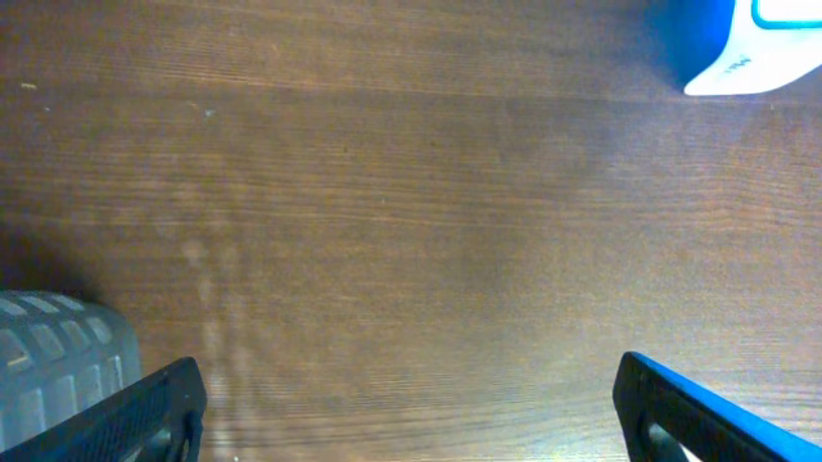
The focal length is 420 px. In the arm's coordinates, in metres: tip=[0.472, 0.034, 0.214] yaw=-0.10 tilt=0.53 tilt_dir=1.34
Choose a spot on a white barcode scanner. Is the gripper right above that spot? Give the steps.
White barcode scanner: pixel (772, 51)
Going straight down, the gripper lands at: (388, 297)
Gap right in the image ≈ 0.267 m
Gap up in the image ≈ 0.176 m
Image right, in the arm's axes = (cos(yaw), sin(yaw)) = (cos(-0.10), sin(-0.10)) = (0.995, -0.100)
Image up, in the arm's axes = (-sin(yaw), cos(yaw)) = (0.100, 0.995)
Move = gap right × image right + gap up × image up = 0.267 × (0.995, -0.100) + 0.176 × (0.100, 0.995) = (0.283, 0.148) m
New position = tip + move = (0.472, 0.034) + (0.283, 0.148) = (0.755, 0.182) m
Length of the move = √(0.283² + 0.148²) = 0.319 m
Lined up (within 0.02 m)? 0.319 ≥ 0.02, so no
